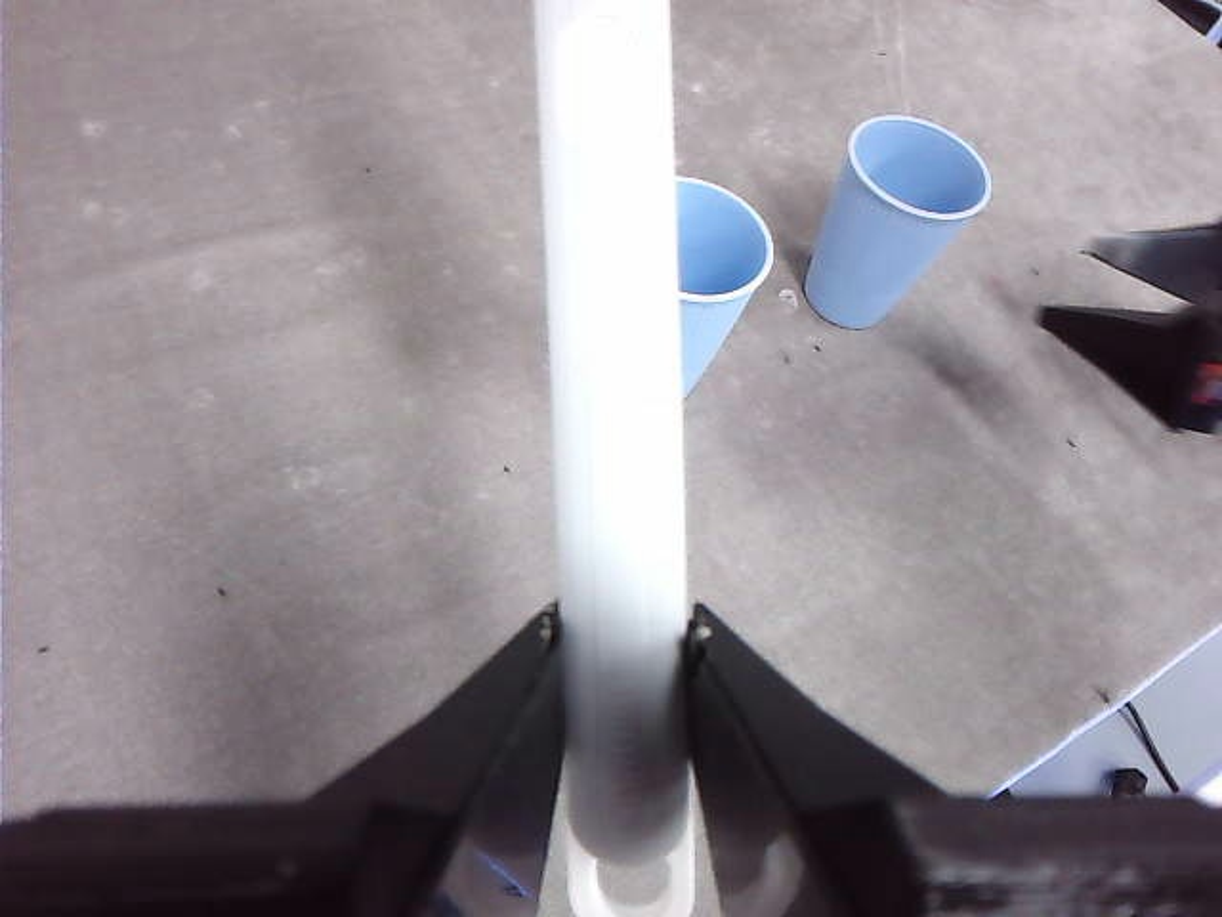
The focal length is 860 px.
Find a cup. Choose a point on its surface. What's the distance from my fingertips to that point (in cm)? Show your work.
Where the fingertips would meet: at (625, 635), depth ≈ 13.3 cm
Cup: at (913, 182), depth ≈ 51.7 cm
Forward = object depth − fingertip depth = 51.7 − 13.3 = 38.4 cm
Right of the fingertips ≈ 17.1 cm
Down from the fingertips ≈ -19.2 cm
Distance = √(forward² + right² + down²) = √(38.4² + 17.1² + (-19.2)²) = 46.2 cm
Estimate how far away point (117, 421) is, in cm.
43.2
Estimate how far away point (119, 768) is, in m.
0.352
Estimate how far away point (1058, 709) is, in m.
0.440
